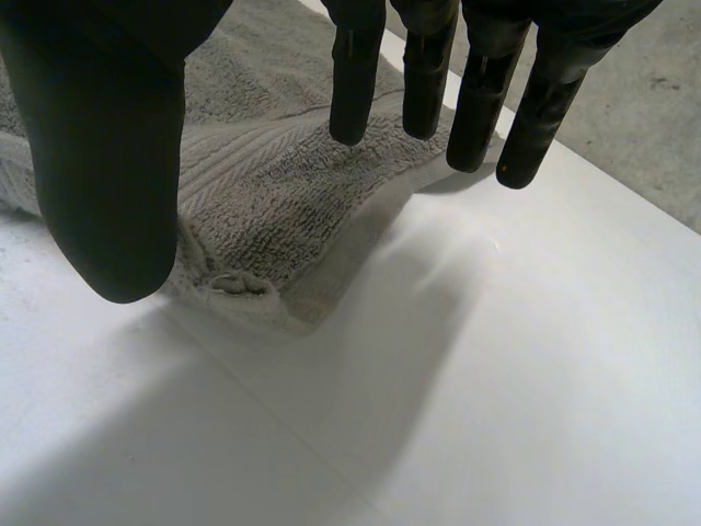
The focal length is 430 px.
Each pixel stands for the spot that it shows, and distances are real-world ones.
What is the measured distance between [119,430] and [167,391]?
29 millimetres

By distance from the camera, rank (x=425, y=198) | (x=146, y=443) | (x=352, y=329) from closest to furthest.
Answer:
1. (x=146, y=443)
2. (x=352, y=329)
3. (x=425, y=198)

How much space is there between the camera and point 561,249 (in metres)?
0.41

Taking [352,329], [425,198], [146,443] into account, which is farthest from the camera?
[425,198]

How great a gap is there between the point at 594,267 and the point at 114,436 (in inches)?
15.99

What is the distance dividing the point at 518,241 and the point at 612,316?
101 mm

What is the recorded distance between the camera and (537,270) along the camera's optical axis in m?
0.38

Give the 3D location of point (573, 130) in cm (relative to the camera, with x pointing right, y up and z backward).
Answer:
(28.3, 16.0, -53.5)

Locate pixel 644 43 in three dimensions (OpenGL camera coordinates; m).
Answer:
(0.325, 0.236, -0.466)

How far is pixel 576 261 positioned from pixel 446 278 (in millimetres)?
150

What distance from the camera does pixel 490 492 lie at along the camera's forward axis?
0.825 feet

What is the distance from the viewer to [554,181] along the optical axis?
474mm

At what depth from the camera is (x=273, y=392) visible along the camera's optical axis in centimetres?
25.4

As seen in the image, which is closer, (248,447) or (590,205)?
(248,447)

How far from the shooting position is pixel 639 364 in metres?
0.35

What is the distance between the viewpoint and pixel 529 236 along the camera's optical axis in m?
0.40

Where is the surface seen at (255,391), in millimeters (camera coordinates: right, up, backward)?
(-53, -77, -251)

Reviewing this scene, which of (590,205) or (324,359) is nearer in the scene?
(324,359)

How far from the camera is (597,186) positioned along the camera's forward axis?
0.50 meters

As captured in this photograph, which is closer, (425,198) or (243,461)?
(243,461)

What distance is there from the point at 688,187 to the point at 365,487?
514 millimetres

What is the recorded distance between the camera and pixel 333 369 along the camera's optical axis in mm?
272
